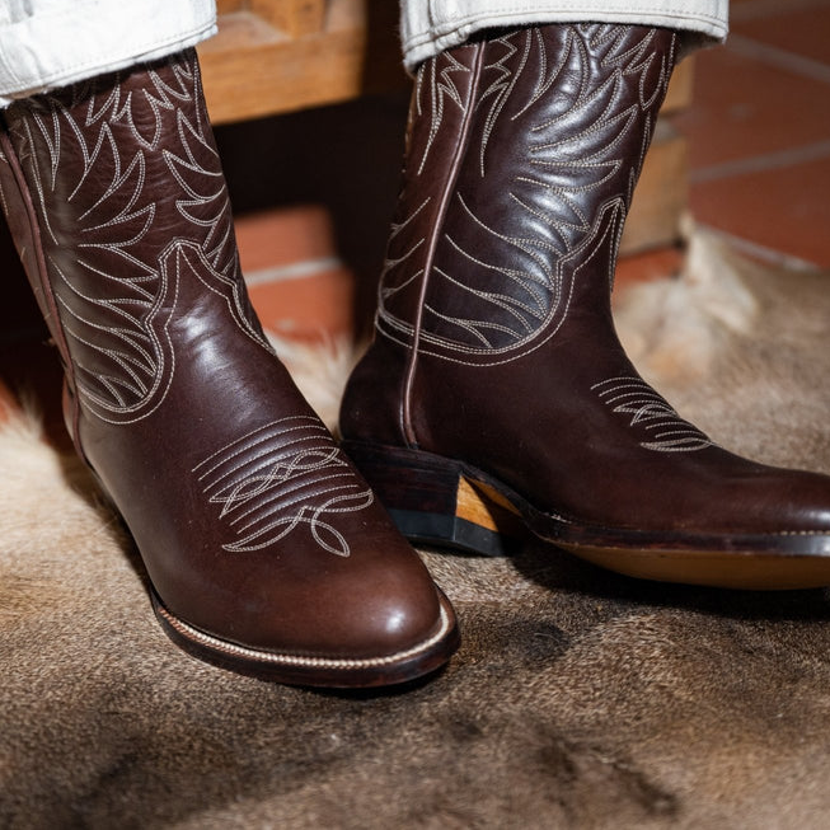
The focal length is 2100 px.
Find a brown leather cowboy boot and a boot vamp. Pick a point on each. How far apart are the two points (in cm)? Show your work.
Brown leather cowboy boot: at (201, 394), depth: about 107.6 cm
Boot vamp: at (615, 449), depth: about 107.5 cm
Difference in the image plane: about 21.4 cm
Depth difference = 107.6 - 107.5 = 0.1 cm
Straight-line distance = sqrt(difference in the image plane^2 + depth difference^2) = sqrt(21.4^2 + 0.1^2) = 21.4 cm
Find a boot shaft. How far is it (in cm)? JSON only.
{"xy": [121, 225], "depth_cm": 106.1}
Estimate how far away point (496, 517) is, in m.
1.144
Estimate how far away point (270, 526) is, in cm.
103.7
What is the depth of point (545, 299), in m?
1.115
